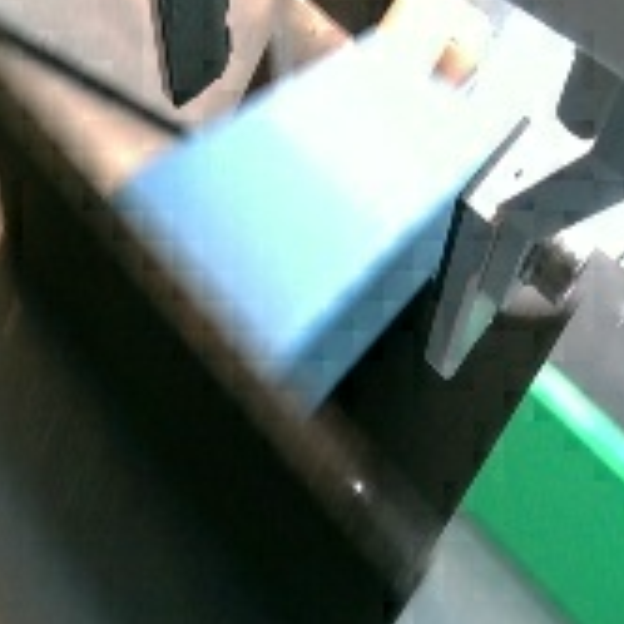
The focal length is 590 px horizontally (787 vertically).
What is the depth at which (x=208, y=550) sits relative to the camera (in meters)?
0.119

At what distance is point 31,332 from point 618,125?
0.398 ft

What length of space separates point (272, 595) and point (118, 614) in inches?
1.25

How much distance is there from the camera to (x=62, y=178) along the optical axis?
10.9cm

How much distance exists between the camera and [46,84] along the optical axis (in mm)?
304

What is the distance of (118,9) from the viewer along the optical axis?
391 mm

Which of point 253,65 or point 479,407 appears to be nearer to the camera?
point 479,407

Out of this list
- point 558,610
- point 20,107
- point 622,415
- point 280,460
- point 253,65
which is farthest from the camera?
point 253,65

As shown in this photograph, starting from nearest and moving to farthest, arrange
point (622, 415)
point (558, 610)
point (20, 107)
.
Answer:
point (20, 107), point (558, 610), point (622, 415)

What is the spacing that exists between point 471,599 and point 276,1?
59.1 centimetres

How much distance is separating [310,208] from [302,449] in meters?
0.053

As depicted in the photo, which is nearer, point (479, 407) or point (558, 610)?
point (479, 407)

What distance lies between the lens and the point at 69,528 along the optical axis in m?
0.100

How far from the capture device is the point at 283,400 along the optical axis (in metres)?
0.093

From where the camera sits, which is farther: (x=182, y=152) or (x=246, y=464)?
(x=182, y=152)

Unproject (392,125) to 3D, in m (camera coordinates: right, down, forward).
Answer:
(0.021, -0.037, 0.157)

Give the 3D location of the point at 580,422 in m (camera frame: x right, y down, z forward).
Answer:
(0.108, 0.034, 0.242)

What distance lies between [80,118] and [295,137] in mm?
198

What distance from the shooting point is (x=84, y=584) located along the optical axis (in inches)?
3.66

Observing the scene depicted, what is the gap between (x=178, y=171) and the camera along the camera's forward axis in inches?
5.01

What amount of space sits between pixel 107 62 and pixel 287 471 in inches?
13.36

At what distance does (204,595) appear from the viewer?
0.110 m

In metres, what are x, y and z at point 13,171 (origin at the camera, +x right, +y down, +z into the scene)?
(-0.065, -0.023, 0.123)
